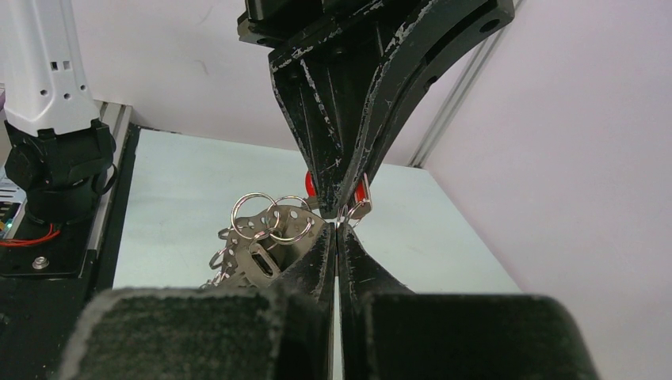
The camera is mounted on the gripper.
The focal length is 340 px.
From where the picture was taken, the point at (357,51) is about 0.15 m away.
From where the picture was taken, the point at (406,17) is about 0.12 m away.
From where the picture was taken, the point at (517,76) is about 0.74 m away.
